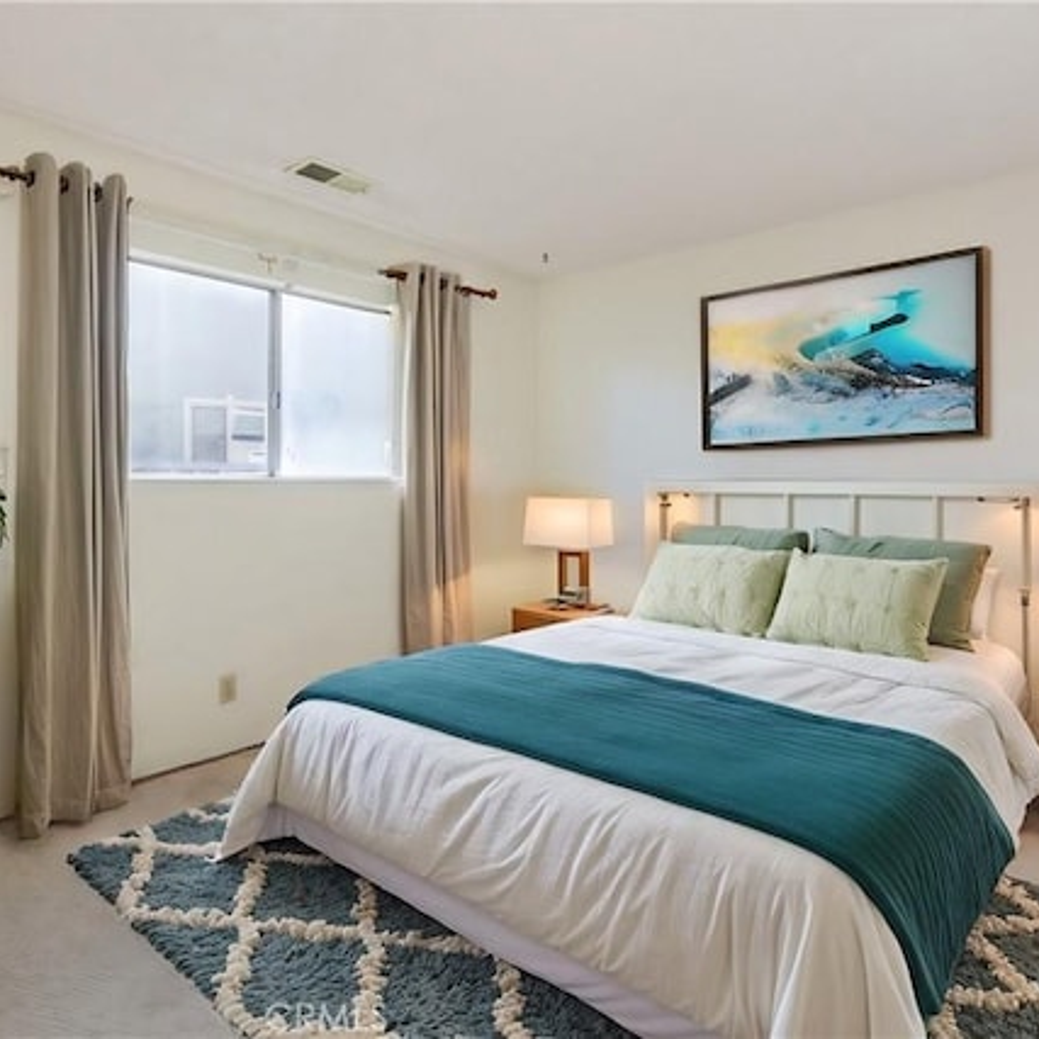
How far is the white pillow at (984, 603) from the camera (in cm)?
297.3
